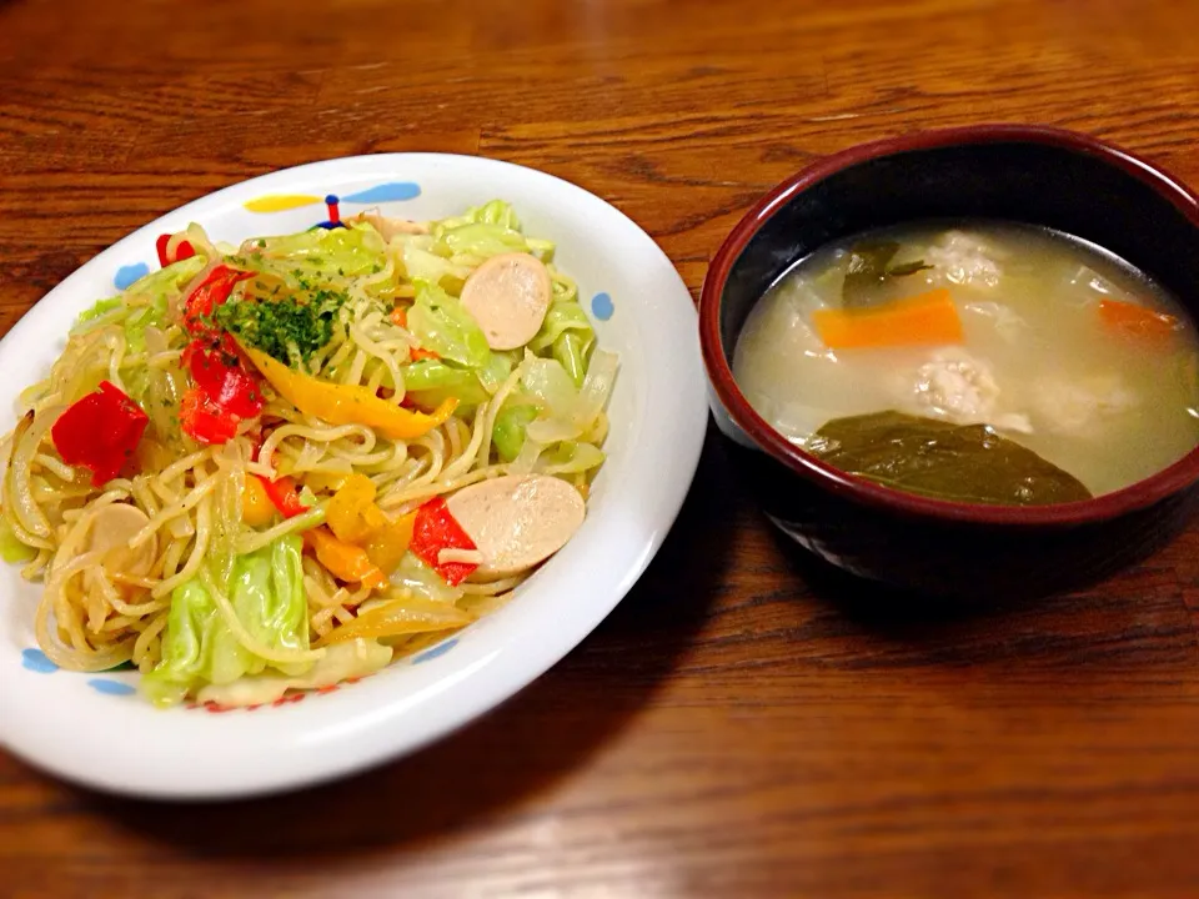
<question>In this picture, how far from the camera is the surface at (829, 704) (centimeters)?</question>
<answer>From where the picture was taken, the surface at (829, 704) is about 40.9 centimeters away.</answer>
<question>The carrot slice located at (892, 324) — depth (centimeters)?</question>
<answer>In camera coordinates, the carrot slice located at (892, 324) has a depth of 44.5 centimeters.</answer>
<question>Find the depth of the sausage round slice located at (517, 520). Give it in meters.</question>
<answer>Along the camera's viewing axis, the sausage round slice located at (517, 520) is 0.444 meters out.</answer>
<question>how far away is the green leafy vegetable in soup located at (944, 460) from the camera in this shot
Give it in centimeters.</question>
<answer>From the lens, the green leafy vegetable in soup located at (944, 460) is about 39.5 centimeters away.</answer>
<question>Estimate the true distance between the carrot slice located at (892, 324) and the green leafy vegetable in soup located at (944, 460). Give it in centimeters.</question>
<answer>The carrot slice located at (892, 324) and the green leafy vegetable in soup located at (944, 460) are 6.5 centimeters apart.</answer>
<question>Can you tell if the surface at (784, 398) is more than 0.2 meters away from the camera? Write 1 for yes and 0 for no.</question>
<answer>1</answer>
